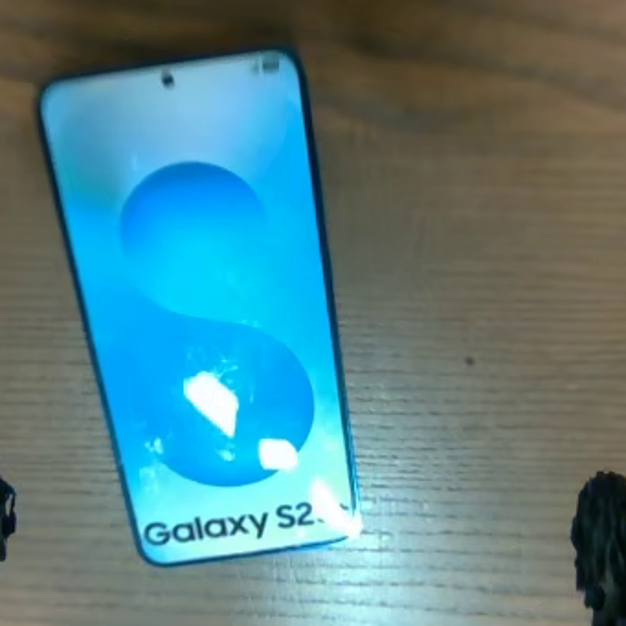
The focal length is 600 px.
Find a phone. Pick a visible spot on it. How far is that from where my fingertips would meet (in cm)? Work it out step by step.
Where the fingertips would meet: pixel (284, 507), depth ≈ 9.5 cm
Phone: pixel (178, 138), depth ≈ 16.5 cm
Forward = object depth - fingertip depth = 16.5 - 9.5 = 7.0 cm
Right of the fingertips ≈ -3.0 cm
Down from the fingertips ≈ -7.7 cm
Straight-line distance = √(forward² + right² + down²) = √(7.0² + (-3.0)² + (-7.7)²) = 10.8 cm
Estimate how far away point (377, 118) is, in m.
0.176
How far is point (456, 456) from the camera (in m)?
0.203
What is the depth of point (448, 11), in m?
0.170
